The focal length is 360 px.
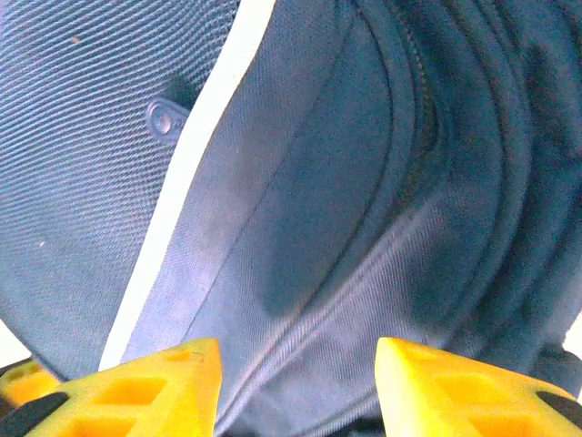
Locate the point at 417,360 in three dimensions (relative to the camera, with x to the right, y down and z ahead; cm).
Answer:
(2.7, 2.9, 7.5)

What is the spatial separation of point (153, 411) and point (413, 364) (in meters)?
0.050

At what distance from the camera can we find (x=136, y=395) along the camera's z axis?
72 millimetres

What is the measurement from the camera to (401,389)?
7.3 centimetres

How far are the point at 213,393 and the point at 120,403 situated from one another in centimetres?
2.4

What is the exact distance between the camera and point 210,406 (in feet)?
0.276

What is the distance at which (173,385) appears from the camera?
66mm

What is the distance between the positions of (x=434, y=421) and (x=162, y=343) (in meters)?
0.103

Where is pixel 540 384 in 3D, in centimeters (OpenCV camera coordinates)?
(4.6, 3.0, 6.5)

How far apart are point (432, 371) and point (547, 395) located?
0.062 ft

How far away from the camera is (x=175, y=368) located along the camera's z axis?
2.86 inches

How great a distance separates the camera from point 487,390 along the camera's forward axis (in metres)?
0.068

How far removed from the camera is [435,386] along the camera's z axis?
0.065 meters

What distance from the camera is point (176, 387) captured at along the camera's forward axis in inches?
2.58

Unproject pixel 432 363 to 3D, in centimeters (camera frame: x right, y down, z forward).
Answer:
(2.9, 2.9, 7.3)

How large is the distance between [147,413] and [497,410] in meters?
0.057

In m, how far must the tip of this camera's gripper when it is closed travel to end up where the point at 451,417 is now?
0.045

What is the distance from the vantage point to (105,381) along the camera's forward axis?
0.068 metres

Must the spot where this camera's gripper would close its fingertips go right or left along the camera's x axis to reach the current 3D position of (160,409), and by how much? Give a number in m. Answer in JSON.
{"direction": "left", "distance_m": 0.023}
